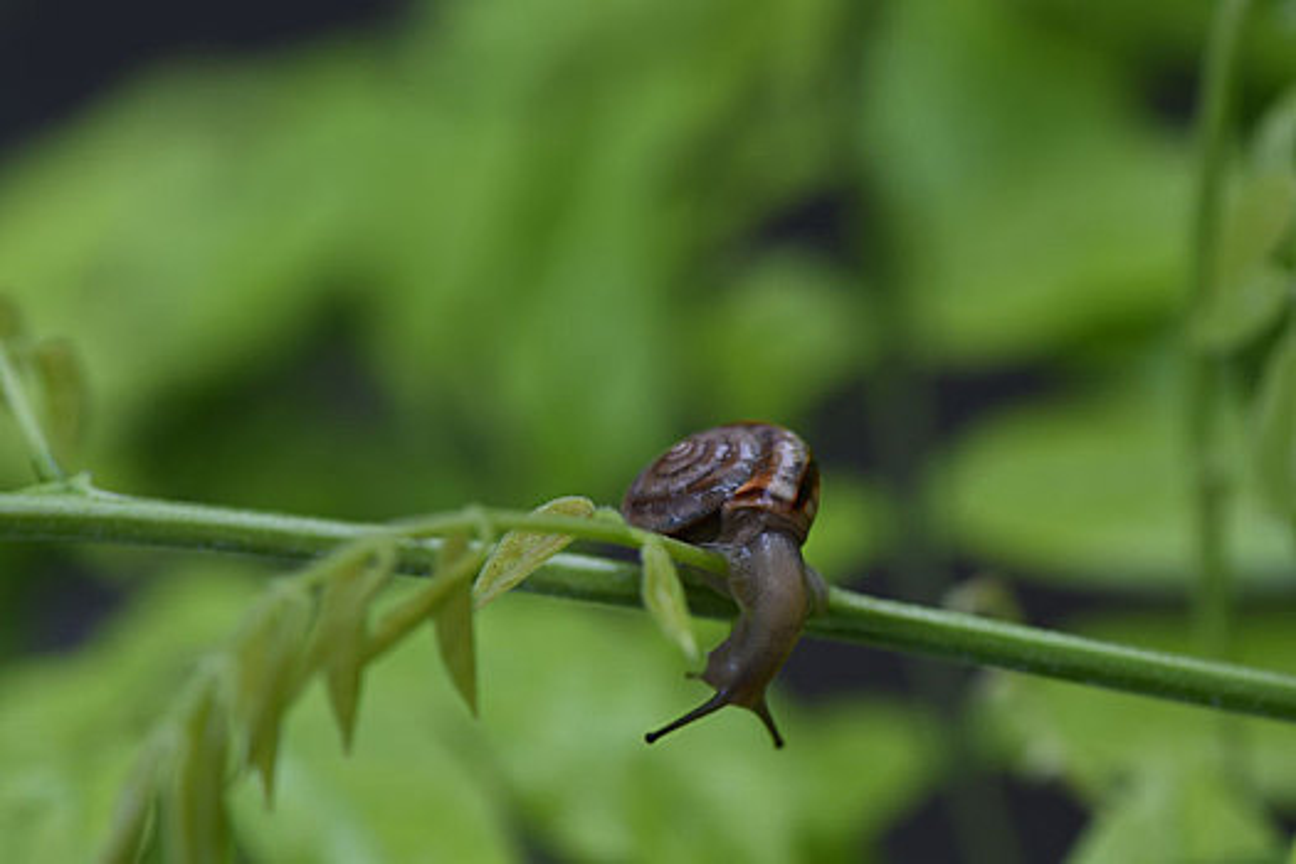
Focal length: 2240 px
| nearer the camera, the green leaf located at x=1099, y=492 or the brown shell located at x=726, y=482 | the brown shell |
